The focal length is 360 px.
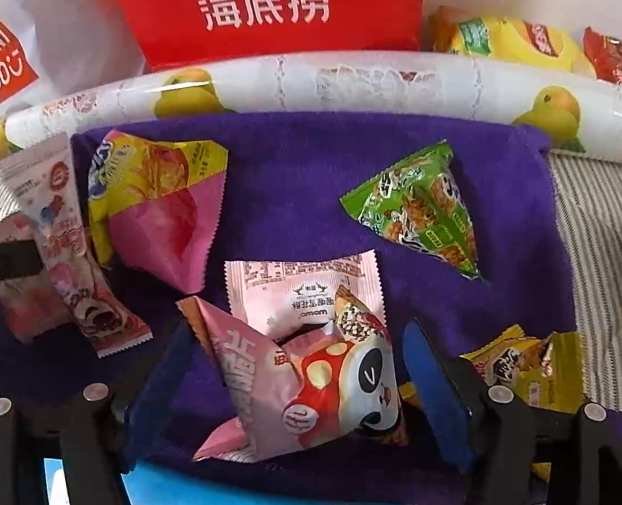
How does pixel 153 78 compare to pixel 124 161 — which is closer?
pixel 124 161

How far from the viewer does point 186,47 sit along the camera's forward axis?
23.5 cm

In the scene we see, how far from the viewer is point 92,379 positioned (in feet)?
0.549

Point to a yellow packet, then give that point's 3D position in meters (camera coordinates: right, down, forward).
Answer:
(528,368), at (0.070, 0.038, 0.095)

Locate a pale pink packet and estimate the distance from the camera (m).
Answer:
(303, 287), 0.169 m

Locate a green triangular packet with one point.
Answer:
(419, 206)

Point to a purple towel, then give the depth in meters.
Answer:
(303, 177), 0.225 meters

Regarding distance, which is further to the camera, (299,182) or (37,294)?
(299,182)

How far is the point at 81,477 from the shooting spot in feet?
0.150

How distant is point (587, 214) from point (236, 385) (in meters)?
0.252

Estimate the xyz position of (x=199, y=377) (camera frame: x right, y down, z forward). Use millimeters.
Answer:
(-56, 65, 169)

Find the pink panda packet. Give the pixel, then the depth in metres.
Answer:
(309, 385), 0.109 metres

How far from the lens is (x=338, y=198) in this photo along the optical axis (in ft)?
0.703

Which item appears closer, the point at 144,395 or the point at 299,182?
the point at 144,395

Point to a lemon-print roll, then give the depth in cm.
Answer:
(349, 85), 19.7 cm

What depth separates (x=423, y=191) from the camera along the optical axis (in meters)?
0.147

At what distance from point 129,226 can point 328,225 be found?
0.112 meters

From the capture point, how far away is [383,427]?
0.119 meters

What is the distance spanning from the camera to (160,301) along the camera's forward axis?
0.192m

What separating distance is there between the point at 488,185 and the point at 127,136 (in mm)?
218

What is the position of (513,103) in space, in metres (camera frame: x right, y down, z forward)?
(0.129, -0.091, 0.183)

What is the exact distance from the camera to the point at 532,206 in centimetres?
17.0

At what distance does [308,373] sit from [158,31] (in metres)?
0.267
